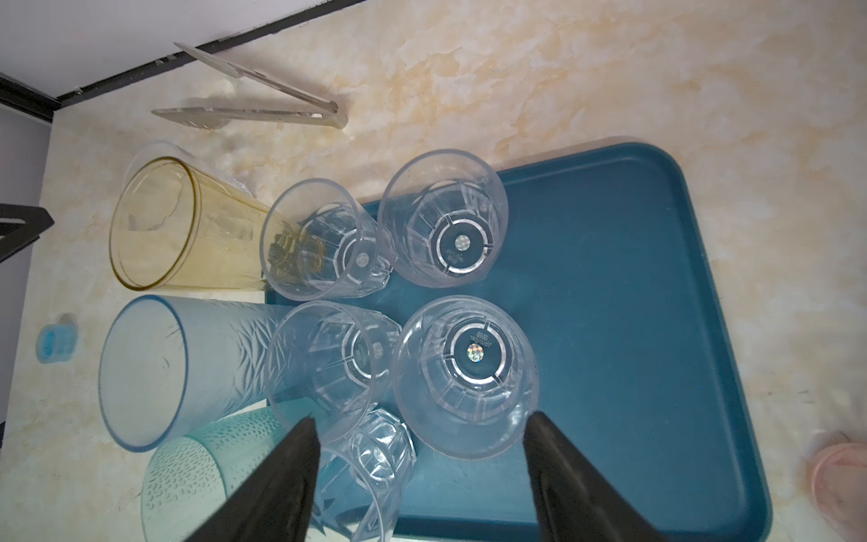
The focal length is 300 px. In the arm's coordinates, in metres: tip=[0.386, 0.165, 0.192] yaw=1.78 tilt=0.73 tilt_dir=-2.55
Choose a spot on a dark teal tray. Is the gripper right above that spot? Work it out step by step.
Dark teal tray: pixel (600, 279)
Spot straight below the gripper: (482, 362)
Offset right in the image ≈ 0.095 m
Offset up in the image ≈ 0.061 m
Image right, in the arm's axes = (cos(yaw), sin(yaw)) = (cos(1.78), sin(1.78)) = (-0.208, 0.978)
Image up, in the arm's axes = (-sin(yaw), cos(yaw)) = (-0.978, -0.208)
Move = offset right × image right + offset up × image up = 0.095 × (-0.208, 0.978) + 0.061 × (-0.978, -0.208) = (-0.079, 0.080) m
New position = tip + move = (0.386, 0.165) + (-0.079, 0.080) = (0.307, 0.245) m
Distance to move = √((-0.079)² + 0.080²) = 0.112 m
Lined up (within 0.02 m)? 0.112 ≥ 0.02, so no
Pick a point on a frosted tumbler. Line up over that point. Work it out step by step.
Frosted tumbler: pixel (182, 362)
Spot straight below the gripper: (482, 362)
Offset right in the image ≈ -0.147 m
Offset up in the image ≈ 0.011 m
Image right, in the arm's axes = (cos(yaw), sin(yaw)) = (cos(1.78), sin(1.78)) = (-0.208, 0.978)
Image up, in the arm's axes = (-sin(yaw), cos(yaw)) = (-0.978, -0.208)
Move = offset right × image right + offset up × image up = -0.147 × (-0.208, 0.978) + 0.011 × (-0.978, -0.208) = (0.020, -0.146) m
New position = tip + move = (0.386, 0.165) + (0.020, -0.146) = (0.406, 0.019) m
Distance to move = √(0.020² + (-0.146)²) = 0.147 m
Lined up to begin with (within 0.02 m)? 0.147 ≥ 0.02, so no
